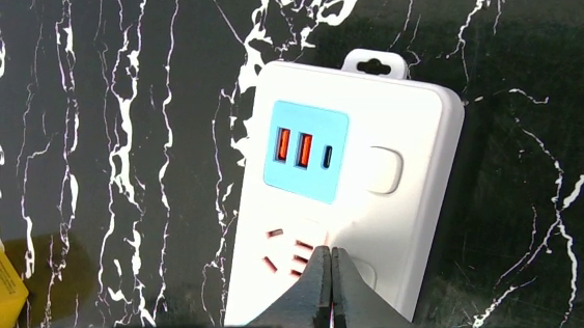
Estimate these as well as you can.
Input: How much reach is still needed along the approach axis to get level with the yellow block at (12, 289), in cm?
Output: around 7.6cm
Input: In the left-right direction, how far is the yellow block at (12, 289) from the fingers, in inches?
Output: 10.1in to the left
